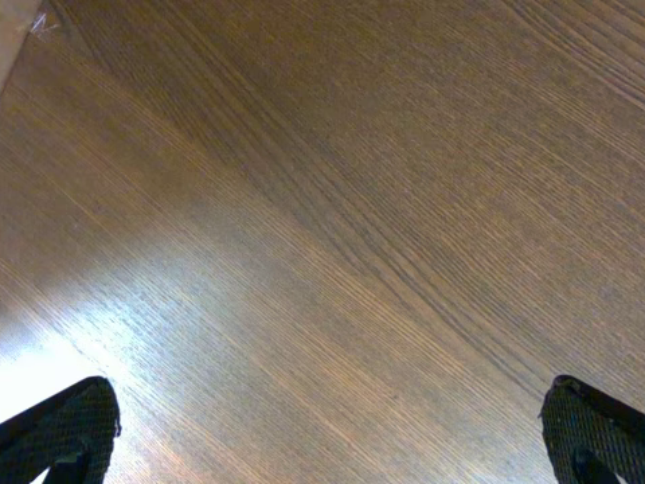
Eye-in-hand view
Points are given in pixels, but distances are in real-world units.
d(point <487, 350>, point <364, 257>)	9.4 centimetres
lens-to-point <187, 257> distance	31.4 centimetres
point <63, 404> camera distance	7.9 centimetres
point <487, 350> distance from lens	26.4 centimetres
